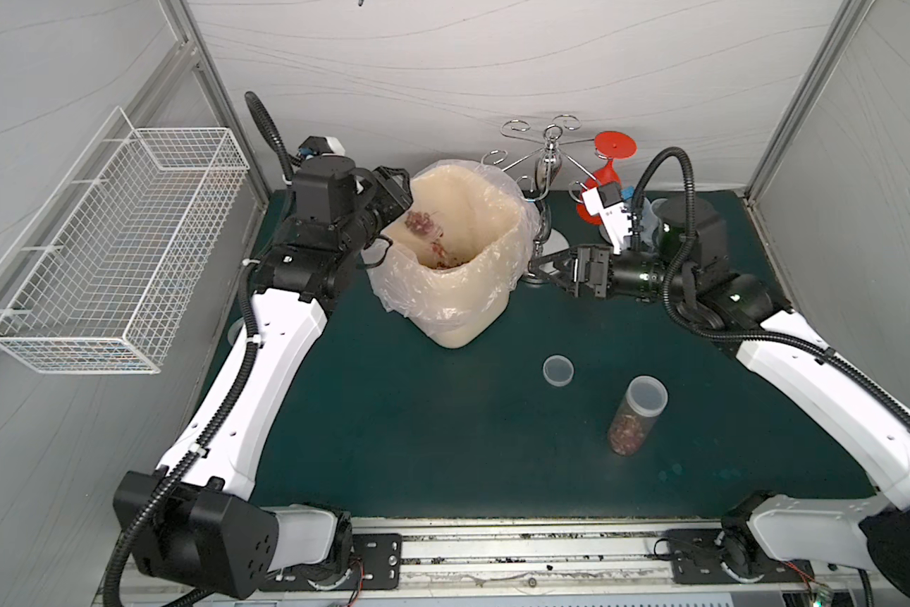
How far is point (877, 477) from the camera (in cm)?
44.7
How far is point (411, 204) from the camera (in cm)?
68.8
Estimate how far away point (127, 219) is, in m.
0.755
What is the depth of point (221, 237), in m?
0.740
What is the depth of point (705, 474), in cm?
83.3
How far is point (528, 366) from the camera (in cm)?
94.3
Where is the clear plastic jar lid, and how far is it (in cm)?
(557, 371), 94.7 cm
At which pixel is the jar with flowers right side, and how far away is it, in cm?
(646, 396), 74.1 cm
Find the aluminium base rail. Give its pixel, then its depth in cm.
(665, 557), 75.1 cm
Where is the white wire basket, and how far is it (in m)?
(106, 274), 0.699 m
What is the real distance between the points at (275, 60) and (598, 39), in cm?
62.1
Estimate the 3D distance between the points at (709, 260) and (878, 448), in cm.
21.7
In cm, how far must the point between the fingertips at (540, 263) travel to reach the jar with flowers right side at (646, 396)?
25.2
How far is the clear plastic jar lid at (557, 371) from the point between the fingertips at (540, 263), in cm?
32.8
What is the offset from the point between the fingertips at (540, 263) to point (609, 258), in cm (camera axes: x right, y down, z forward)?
7.6, -0.9, -7.5
